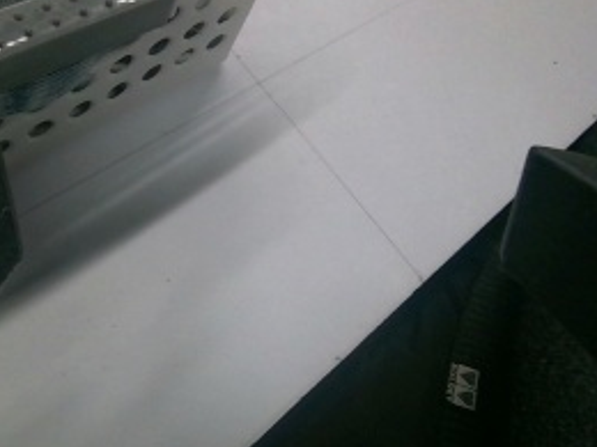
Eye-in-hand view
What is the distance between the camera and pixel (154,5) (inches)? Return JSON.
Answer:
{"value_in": 4.4}
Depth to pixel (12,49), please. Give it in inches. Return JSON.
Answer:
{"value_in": 3.6}
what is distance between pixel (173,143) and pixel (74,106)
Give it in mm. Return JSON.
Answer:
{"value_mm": 45}
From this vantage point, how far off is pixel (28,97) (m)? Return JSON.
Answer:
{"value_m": 0.115}
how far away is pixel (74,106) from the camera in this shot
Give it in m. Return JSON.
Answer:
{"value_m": 0.150}
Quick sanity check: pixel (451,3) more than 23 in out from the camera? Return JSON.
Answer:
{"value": false}
